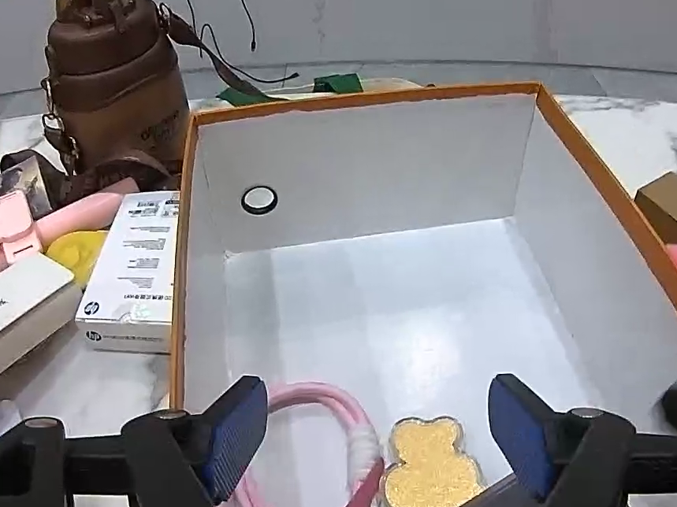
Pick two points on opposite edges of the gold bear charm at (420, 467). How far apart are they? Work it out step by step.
Real size ≈ 4.6 cm
Endpoints: (381, 478), (470, 455)
Size in pixels = √((470 - 381)² + (478 - 455)²) = 92 px
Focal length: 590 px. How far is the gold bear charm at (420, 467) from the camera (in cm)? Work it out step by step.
Depth = focal length × real size / size in pixels = 590 × 4.6 / 92 = 29.5 cm
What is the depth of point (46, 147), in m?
0.494
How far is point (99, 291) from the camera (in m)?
0.331
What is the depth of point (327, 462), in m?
0.291
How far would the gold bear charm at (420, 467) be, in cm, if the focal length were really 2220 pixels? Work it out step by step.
Depth = focal length × real size / size in pixels = 2220 × 4.6 / 92 = 111.0 cm
